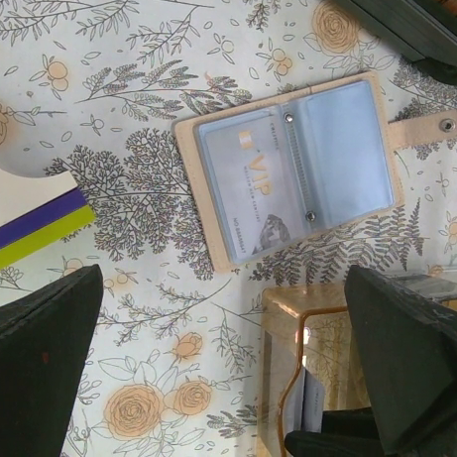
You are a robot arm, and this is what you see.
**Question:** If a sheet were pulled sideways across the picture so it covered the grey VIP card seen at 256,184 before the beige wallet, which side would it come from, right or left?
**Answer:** left

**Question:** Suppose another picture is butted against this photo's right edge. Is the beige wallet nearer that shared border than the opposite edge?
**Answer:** yes

